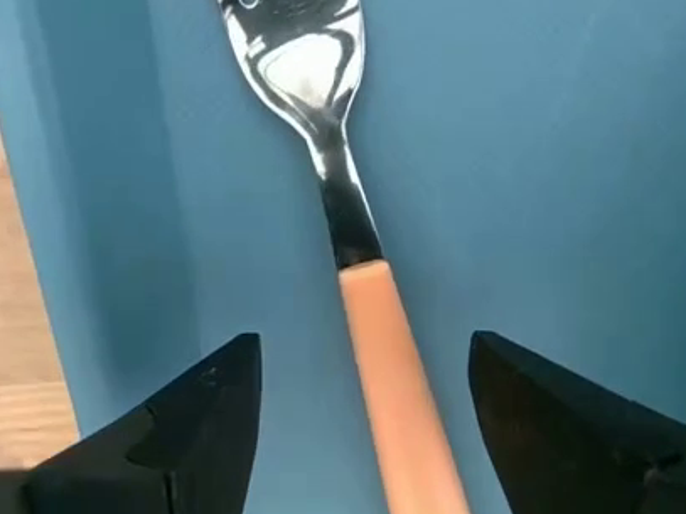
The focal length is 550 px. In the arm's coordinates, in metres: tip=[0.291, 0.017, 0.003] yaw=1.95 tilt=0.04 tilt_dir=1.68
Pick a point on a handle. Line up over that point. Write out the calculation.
Handle: pixel (395, 400)
Where the gripper would land: (361, 363)
Error right in the picture ~ 0.005 m
Error up in the picture ~ -0.005 m
Picture right, in the arm's axes = (cos(yaw), sin(yaw)) = (cos(1.95), sin(1.95)) = (-0.370, 0.929)
Picture up, in the arm's axes = (-sin(yaw), cos(yaw)) = (-0.929, -0.370)
Move = error right * picture right + error up * picture up = 0.005 * (-0.370, 0.929) + (-0.005) * (-0.929, -0.370) = (0.003, 0.006) m
Goal = tip + move = (0.291, 0.017) + (0.003, 0.006) = (0.294, 0.023) m
Distance to move = sqrt(0.003**2 + 0.006**2) = 0.007 m
Lined up before moving (within 0.02 m)? 0.007 < 0.02, so yes
